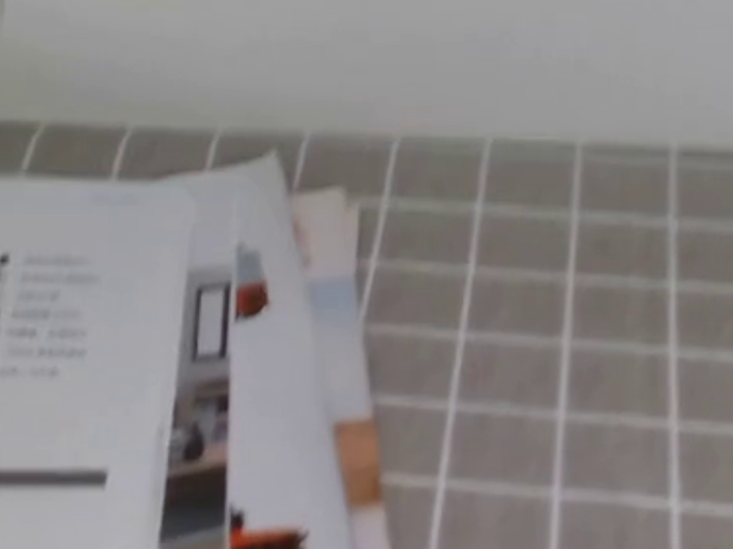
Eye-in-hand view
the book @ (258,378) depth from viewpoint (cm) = 53.4
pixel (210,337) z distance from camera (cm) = 55.0
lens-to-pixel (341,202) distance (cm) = 60.0
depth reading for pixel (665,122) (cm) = 59.4
